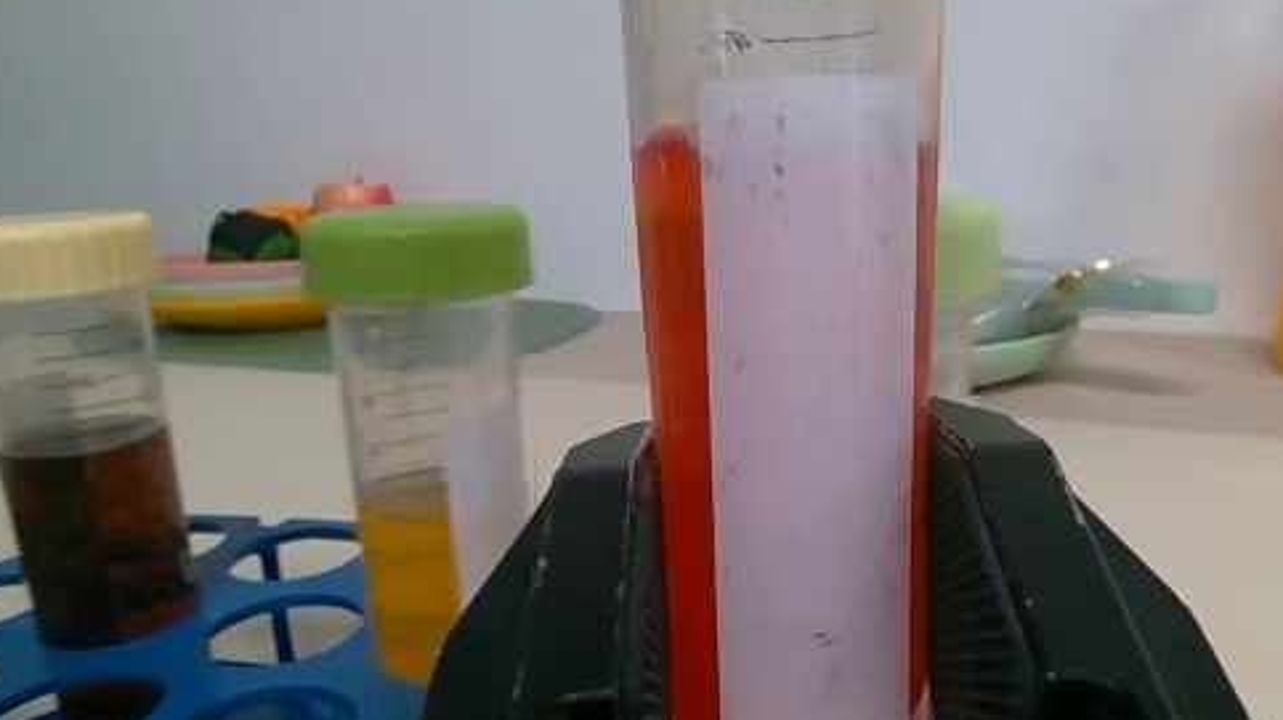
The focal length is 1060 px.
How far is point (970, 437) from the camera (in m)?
0.091
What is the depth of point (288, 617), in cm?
21.0
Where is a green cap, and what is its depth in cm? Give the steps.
Pixel: (413, 253)
Opposite edges: (303, 259), (528, 248)
Span in pixels = sqrt((528 - 303)**2 + (259 - 248)**2) = 225 px
Physical span ~ 3.3 cm
Distance = focal length * physical span / span in pixels = 1060 * 3.3 / 225 = 15.5 cm
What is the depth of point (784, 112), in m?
0.080
